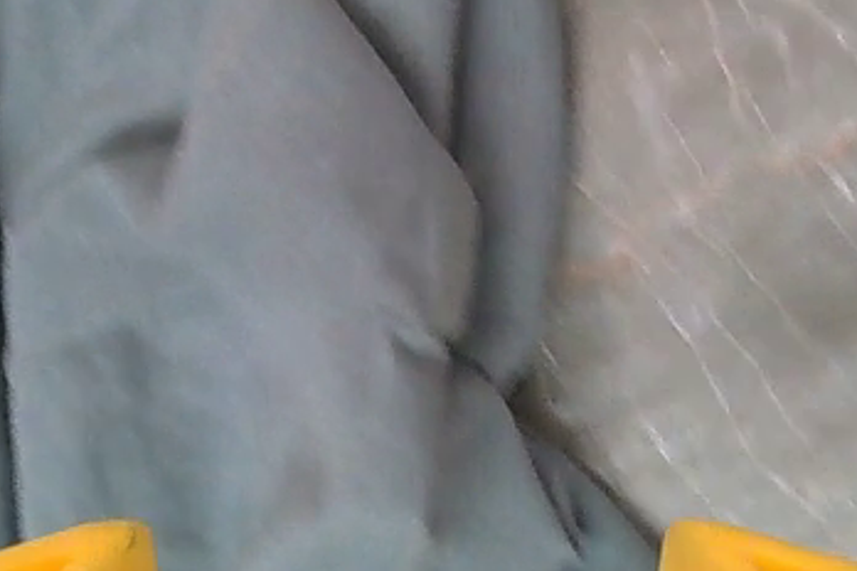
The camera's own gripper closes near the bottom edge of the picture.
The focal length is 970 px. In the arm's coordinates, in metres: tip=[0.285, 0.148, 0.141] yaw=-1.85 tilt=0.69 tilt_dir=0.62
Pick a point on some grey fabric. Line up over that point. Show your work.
Grey fabric: at (84, 70)
Where the gripper would land: (735, 353)
Gap right in the image ≈ -0.192 m
Gap up in the image ≈ 0.067 m
Image right, in the arm's axes = (cos(yaw), sin(yaw)) = (cos(-1.85), sin(-1.85)) = (-0.276, -0.961)
Image up, in the arm's axes = (-sin(yaw), cos(yaw)) = (0.961, -0.276)
Move = gap right · image right + gap up · image up = -0.192 · (-0.276, -0.961) + 0.067 · (0.961, -0.276) = (0.117, 0.166) m
Goal = tip + move = (0.285, 0.148) + (0.117, 0.166) = (0.402, 0.314) m
Distance to move = √(0.117² + 0.166²) = 0.203 m
Lined up before moving (within 0.02 m)? 0.203 ≥ 0.02, so no
